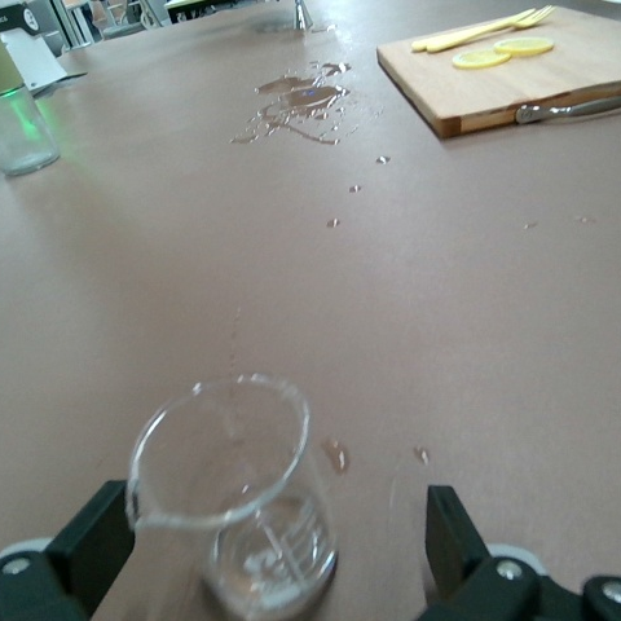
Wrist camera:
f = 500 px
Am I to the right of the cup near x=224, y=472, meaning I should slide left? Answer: Yes
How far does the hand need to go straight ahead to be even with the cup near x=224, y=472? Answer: 1 inch
